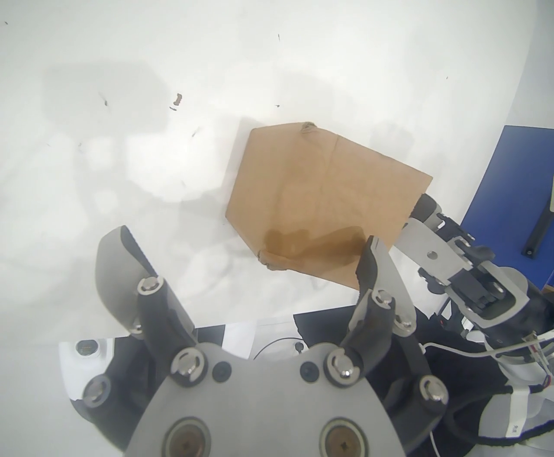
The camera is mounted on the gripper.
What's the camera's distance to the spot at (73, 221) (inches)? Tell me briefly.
The spot at (73, 221) sits 5.5 in from the camera.

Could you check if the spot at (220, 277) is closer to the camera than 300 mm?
yes

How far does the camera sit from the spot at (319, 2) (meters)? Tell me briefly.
Measured from the camera, the spot at (319, 2) is 0.150 m away.

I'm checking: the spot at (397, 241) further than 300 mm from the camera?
no

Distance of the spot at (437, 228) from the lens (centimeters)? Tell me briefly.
Measured from the camera, the spot at (437, 228) is 20.3 cm away.

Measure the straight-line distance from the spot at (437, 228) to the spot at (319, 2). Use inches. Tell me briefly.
The distance from the spot at (437, 228) to the spot at (319, 2) is 9.0 in.

